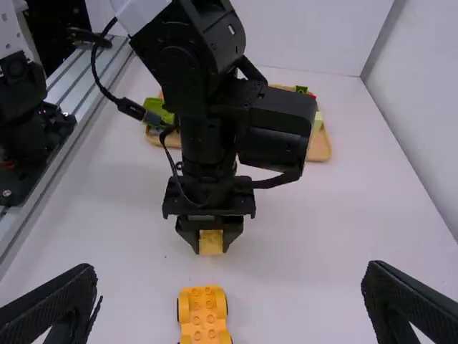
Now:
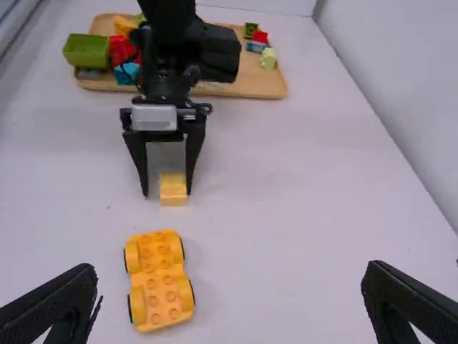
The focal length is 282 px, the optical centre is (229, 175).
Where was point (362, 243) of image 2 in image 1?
hidden
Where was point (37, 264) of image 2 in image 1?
[106, 303]
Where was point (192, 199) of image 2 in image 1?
[238, 256]
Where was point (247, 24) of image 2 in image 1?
[297, 87]
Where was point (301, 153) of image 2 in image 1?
[342, 219]
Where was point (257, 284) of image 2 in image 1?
out of view
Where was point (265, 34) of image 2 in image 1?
[314, 97]
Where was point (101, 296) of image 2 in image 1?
[155, 339]
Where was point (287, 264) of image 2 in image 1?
[321, 331]
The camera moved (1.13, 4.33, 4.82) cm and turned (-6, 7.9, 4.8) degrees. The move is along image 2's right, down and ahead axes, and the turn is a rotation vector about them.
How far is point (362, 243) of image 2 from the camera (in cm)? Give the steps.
Same point in image 1: hidden, so can't triangulate
Depth by eye ~ 36.0 cm
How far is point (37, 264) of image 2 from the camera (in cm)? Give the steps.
Same point in image 1: (106, 303)
Lens distortion: small
Without the rotation = (106, 303) rotated by (6, -7.9, -4.8) degrees = (74, 288)
Parallax in x = 74 - 37 = 37 px
Pixels from centre = 74 - 229 = -155 px
Depth = (focal length * move right - pixels from centre * move ahead) / parallax = (282 * 1.13 - (-155) * 4.82) / 37 = (318.66 - (-747.1)) / 37 = 1065.76 / 37 = 28.8 cm
